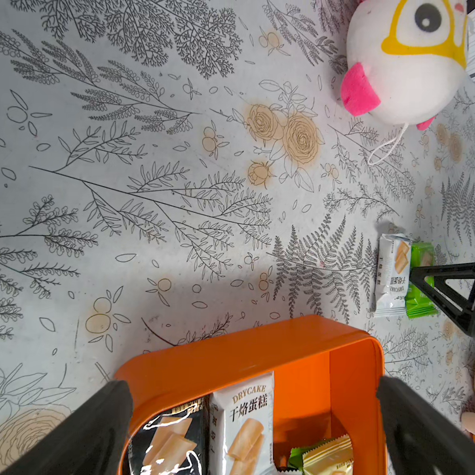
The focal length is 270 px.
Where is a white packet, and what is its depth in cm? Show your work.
Position in the image: (393, 269)
Endpoints: (389, 316), (396, 234)
Span in the image = √((396 - 389)² + (316 - 234)²) = 82 px
Actual span ≈ 8.4 cm
Depth = focal length · actual span / span in the image = 270 · 8.4 / 82 = 27.7 cm
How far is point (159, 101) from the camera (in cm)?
17.5
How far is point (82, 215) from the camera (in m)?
0.154
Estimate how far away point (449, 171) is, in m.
0.374
